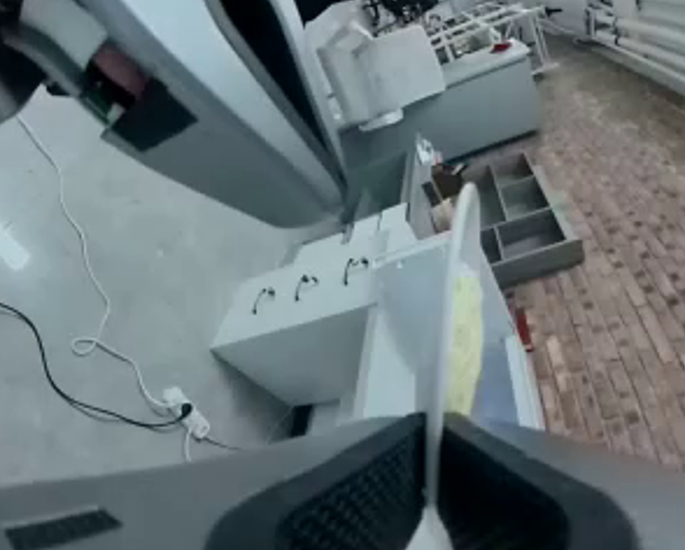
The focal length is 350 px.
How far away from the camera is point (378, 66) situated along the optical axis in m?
1.86

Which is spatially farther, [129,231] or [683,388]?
[129,231]

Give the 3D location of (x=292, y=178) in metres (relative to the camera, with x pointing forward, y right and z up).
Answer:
(0.097, -0.014, 0.026)

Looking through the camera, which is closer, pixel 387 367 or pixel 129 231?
pixel 387 367

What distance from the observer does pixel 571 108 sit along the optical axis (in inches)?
79.88

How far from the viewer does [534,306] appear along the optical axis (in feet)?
4.03

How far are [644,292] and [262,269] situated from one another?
154.2 centimetres

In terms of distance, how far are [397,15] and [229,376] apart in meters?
5.45

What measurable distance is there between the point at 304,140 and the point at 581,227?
64.57 inches

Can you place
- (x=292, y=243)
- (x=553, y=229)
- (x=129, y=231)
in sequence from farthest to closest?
(x=292, y=243) → (x=553, y=229) → (x=129, y=231)

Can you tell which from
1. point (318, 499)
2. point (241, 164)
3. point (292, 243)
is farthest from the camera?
point (292, 243)

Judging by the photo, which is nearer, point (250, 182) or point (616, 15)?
point (250, 182)

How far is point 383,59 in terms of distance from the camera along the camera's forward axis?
1842mm

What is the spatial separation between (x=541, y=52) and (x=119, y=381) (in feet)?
12.81

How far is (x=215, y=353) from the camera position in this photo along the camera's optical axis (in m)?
1.25

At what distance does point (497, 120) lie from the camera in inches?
78.79

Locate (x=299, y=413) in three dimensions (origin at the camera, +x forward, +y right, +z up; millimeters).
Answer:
(1429, -187, -558)

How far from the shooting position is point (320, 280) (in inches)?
44.94

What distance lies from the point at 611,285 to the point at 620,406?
0.49 m

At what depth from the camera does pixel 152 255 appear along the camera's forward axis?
1.15 meters

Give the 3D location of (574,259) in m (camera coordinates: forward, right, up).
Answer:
(1.207, 0.920, 0.047)

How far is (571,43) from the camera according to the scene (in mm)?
3064

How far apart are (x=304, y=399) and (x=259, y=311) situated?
0.41 m
